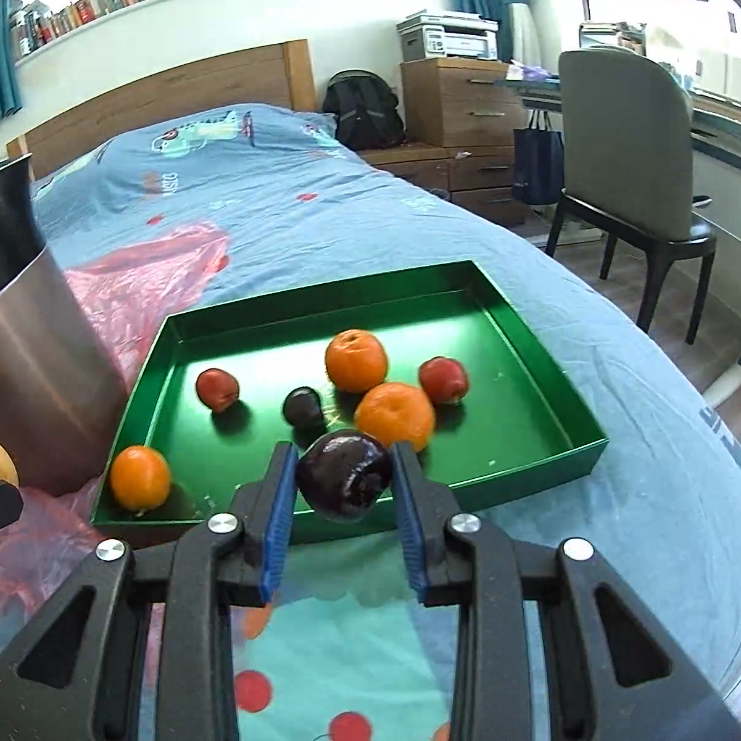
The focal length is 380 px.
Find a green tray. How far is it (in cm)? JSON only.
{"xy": [538, 432], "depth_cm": 21.6}
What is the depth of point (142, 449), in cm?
21.0
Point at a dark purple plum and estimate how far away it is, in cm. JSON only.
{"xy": [345, 482], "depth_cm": 10.5}
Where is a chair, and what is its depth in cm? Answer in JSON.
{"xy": [630, 173], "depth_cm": 63.7}
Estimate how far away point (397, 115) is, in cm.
148.3
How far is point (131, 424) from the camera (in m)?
0.242
